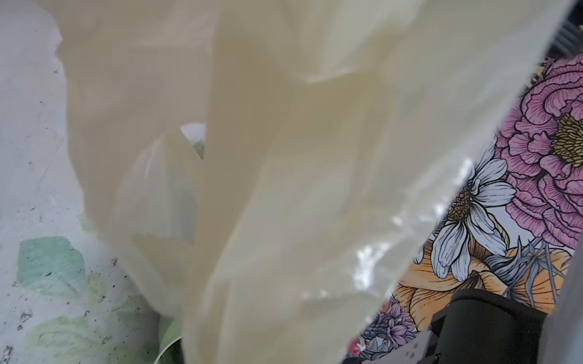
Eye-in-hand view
**Question:** Who is nearer to the camera, the surface at (104, 233) or the surface at (548, 90)?
(1) the surface at (548, 90)
(2) the surface at (104, 233)
**Answer:** (2) the surface at (104, 233)

**Question:** Who is nearer to the camera, the surface at (534, 318) or the surface at (580, 172)?
(1) the surface at (580, 172)
(2) the surface at (534, 318)
**Answer:** (2) the surface at (534, 318)

**Question:** Who is nearer to the camera, the surface at (543, 203) or the surface at (37, 130)?
(1) the surface at (543, 203)
(2) the surface at (37, 130)
**Answer:** (2) the surface at (37, 130)

**Question:** Tell me the distance from the viewpoint to the surface at (490, 192).
(1) 68.1 cm
(2) 32.6 cm
**Answer:** (1) 68.1 cm

**Question:** Between the surface at (104, 233) and the surface at (37, 130), how far is it?
(1) 7.5 cm
(2) 2.0 cm
(3) 3.9 cm
**Answer:** (1) 7.5 cm

